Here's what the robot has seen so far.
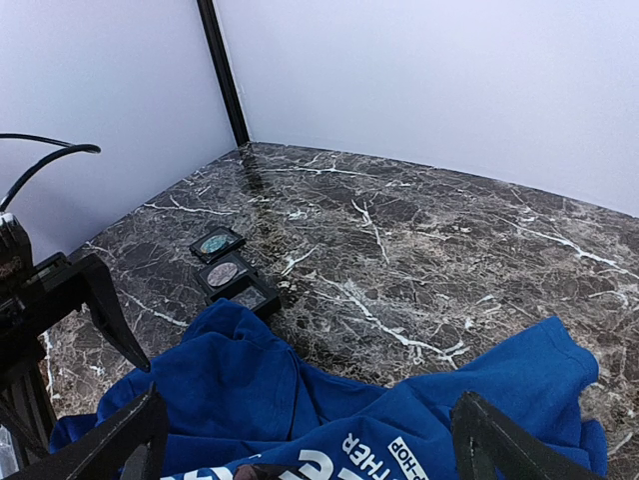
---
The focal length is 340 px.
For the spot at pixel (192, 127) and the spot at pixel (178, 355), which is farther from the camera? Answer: It would be the spot at pixel (192, 127).
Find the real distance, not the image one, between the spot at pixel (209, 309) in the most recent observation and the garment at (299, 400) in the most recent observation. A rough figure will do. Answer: Approximately 15 cm.
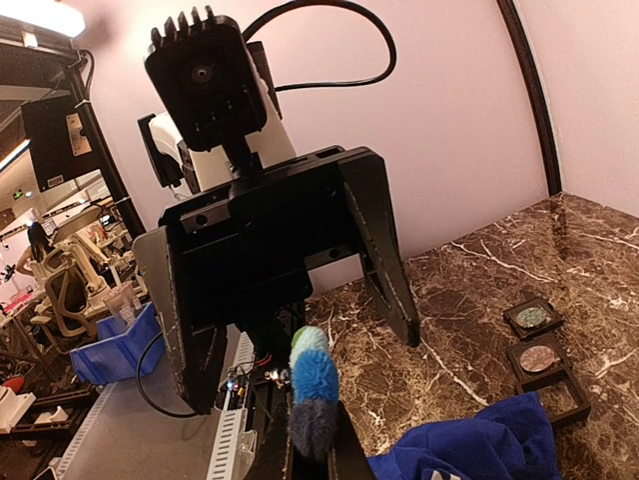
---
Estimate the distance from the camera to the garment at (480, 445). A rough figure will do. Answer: The depth is 20 cm.
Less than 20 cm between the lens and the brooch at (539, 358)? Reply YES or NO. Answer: NO
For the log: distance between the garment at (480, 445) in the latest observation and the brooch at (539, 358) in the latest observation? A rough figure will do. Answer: 20 cm
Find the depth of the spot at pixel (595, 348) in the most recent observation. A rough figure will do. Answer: Estimated at 31 cm.
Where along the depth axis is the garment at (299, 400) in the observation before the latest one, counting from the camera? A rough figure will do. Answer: The garment at (299, 400) in the observation before the latest one sits about 27 cm away.
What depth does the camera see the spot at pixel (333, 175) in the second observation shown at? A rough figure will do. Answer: Around 16 cm.
